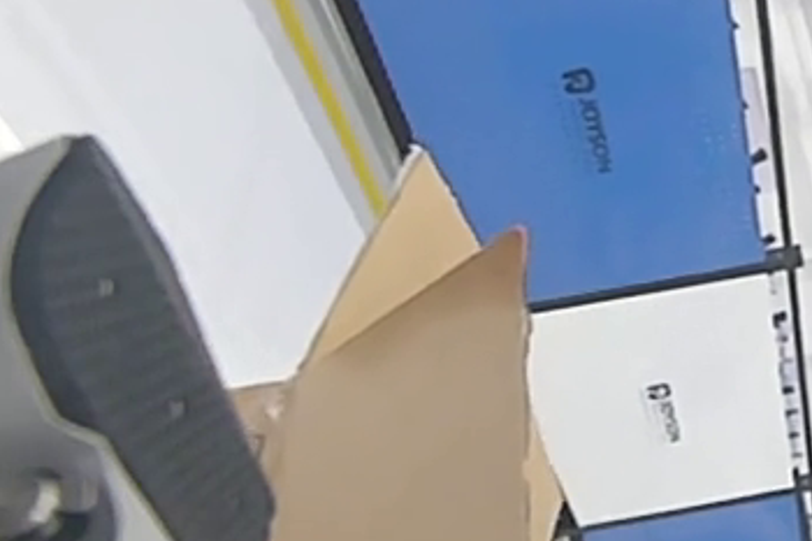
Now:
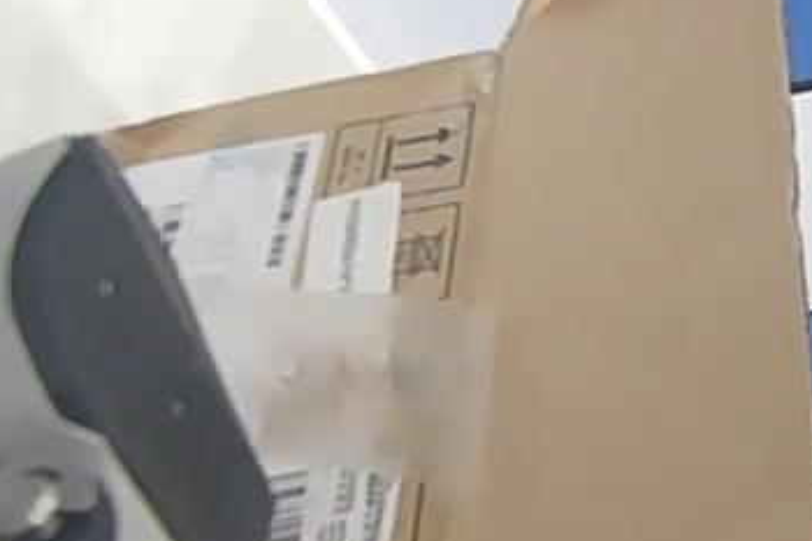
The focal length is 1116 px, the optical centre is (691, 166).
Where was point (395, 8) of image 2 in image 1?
[210, 224]
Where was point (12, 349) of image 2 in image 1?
on the gripper
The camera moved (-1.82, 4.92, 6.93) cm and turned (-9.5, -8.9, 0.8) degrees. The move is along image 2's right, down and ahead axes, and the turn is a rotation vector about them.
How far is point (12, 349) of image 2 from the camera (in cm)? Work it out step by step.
Same point in image 1: it moves with the camera, so can't triangulate
Depth ≈ 8.3 cm
